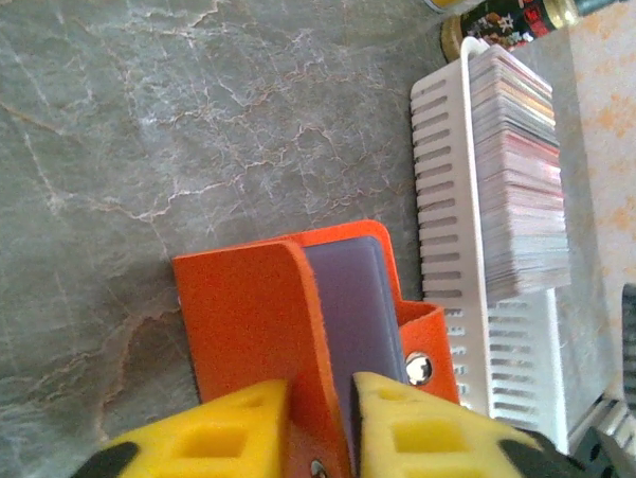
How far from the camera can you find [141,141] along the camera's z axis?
0.135 meters

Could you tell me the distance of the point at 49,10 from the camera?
120 mm

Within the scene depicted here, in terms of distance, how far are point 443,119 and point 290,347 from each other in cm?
18.6

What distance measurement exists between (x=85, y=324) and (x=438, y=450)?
0.100m

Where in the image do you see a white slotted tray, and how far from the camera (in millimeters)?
(439, 188), 229 millimeters

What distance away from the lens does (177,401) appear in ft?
0.438

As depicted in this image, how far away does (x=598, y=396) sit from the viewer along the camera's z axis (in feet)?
1.554

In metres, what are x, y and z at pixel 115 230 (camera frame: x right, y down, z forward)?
(-0.062, -0.003, 0.126)

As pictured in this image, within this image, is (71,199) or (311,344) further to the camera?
(71,199)

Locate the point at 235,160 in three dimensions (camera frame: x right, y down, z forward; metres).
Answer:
(-0.032, -0.030, 0.160)

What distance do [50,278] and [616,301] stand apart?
2.115 ft

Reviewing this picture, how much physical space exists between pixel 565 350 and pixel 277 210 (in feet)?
1.216

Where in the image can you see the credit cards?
(519, 166)

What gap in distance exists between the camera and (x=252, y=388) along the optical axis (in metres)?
0.083

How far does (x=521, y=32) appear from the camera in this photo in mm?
262

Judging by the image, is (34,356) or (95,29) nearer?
(34,356)

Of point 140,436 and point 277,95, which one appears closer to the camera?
point 140,436

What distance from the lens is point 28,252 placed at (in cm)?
11.0

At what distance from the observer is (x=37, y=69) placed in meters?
0.117
